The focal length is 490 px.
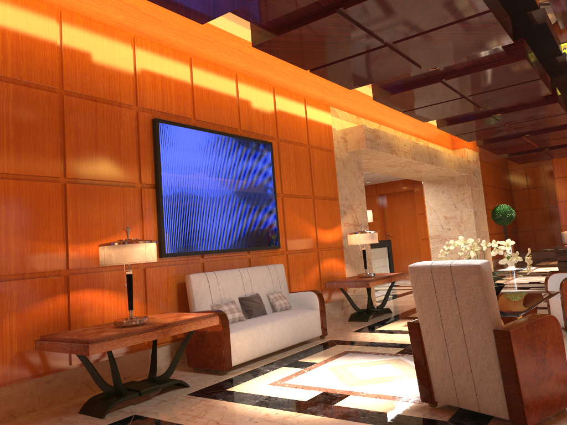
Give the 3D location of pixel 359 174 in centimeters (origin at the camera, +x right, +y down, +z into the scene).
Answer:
(139, -33, 894)

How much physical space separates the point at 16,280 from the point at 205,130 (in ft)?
8.53

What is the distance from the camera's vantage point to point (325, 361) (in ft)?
15.7

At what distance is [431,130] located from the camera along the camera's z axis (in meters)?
12.4

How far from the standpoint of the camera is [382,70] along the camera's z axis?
247 inches

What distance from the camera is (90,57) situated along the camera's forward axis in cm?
466

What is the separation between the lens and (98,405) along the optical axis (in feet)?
12.1

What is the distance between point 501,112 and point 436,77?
290 cm

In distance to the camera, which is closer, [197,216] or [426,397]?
[426,397]

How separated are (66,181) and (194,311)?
1.75 m

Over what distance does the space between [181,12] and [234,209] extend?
2.41m

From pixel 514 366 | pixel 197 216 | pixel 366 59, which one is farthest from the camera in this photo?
pixel 366 59

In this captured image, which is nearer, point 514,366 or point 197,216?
point 514,366

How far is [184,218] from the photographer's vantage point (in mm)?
5269

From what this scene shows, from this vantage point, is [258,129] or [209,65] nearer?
[209,65]

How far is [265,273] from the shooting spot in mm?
5894

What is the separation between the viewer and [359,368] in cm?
440

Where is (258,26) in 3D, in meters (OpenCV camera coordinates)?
(-0.25, -1.69, 4.97)

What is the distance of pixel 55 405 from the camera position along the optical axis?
4013mm

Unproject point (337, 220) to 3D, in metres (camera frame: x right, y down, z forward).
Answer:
(0.88, 0.45, 7.99)

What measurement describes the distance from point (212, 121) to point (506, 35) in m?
3.49

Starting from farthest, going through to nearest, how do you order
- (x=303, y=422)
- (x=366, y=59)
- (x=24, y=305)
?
(x=366, y=59) → (x=24, y=305) → (x=303, y=422)

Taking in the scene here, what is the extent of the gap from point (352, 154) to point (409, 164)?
2383 millimetres
